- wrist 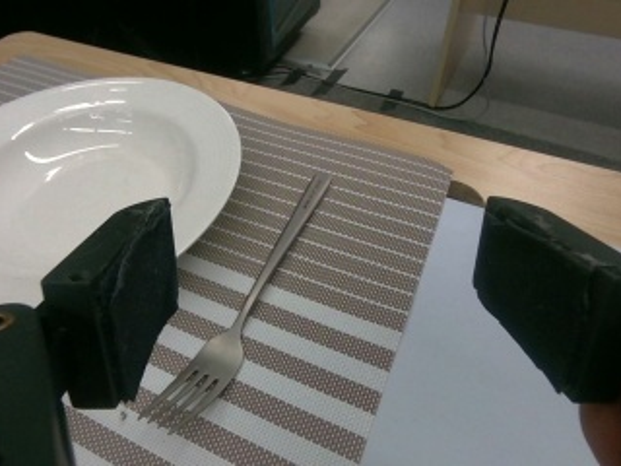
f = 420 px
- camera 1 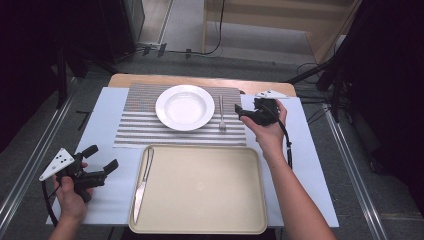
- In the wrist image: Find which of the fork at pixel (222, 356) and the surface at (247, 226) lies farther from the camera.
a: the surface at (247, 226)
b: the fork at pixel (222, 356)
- a
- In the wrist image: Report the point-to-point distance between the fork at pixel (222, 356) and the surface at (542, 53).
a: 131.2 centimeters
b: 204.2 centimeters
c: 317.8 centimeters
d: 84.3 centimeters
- b
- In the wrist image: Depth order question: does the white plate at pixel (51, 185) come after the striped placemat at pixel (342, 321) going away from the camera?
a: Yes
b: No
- a
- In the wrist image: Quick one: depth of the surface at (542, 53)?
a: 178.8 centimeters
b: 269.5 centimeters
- a
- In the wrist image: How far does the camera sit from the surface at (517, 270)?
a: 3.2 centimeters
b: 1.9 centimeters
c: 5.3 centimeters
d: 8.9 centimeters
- d
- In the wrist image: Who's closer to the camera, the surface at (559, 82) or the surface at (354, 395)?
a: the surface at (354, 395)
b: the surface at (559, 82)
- a
